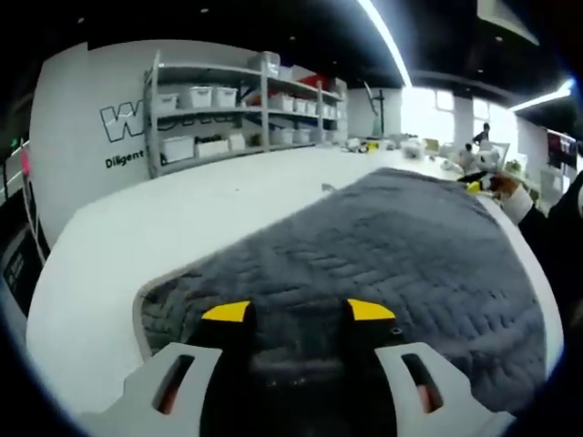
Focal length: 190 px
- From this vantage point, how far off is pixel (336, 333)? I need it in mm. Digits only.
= 95
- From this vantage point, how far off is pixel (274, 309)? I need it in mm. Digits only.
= 116
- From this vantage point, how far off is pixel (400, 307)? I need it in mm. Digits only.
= 108
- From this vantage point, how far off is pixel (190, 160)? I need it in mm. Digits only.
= 1912
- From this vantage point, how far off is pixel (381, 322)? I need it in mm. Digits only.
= 87
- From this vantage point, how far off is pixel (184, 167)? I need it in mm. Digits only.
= 1990
